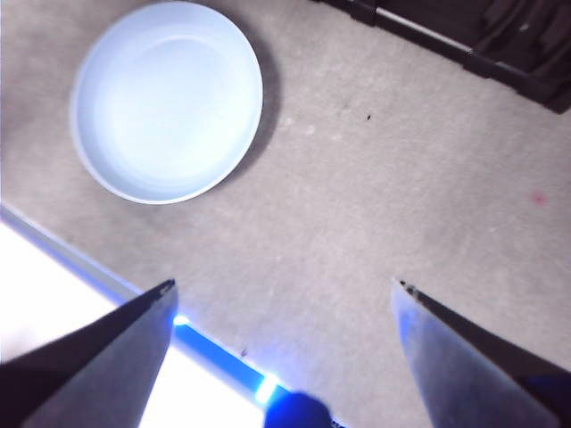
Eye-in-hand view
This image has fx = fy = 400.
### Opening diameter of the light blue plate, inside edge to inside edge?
18 centimetres.

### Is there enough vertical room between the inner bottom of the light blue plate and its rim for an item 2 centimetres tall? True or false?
True.

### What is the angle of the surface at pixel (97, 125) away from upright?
45 degrees.

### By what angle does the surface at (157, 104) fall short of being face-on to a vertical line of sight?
2 degrees.

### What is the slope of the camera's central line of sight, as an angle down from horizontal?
77 degrees.

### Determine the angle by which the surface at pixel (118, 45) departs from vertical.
38 degrees.

